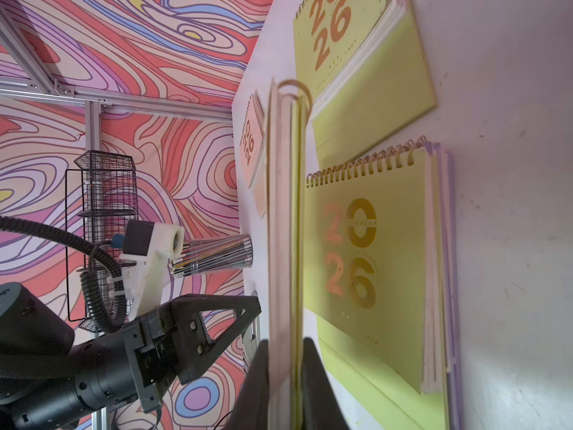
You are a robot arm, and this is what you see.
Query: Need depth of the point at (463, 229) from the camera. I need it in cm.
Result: 16.3 cm
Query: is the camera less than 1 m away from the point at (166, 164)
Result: yes
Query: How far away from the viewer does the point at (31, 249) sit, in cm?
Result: 59.4 cm
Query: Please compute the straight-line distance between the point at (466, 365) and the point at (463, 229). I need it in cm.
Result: 8.8 cm
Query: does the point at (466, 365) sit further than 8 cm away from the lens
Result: yes
